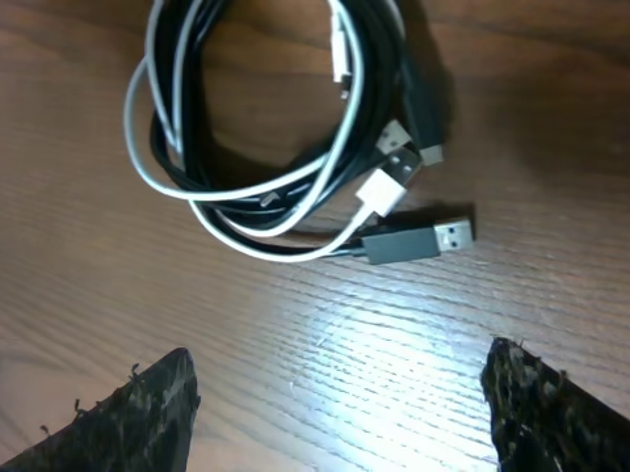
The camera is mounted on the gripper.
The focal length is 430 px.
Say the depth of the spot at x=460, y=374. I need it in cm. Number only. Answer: 16.3
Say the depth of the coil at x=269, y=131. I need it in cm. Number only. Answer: 18.6
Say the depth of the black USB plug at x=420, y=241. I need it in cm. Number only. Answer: 15.5
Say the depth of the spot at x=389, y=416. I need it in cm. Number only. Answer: 17.8
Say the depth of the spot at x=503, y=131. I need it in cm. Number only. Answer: 14.7
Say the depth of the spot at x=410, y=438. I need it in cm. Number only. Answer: 17.5
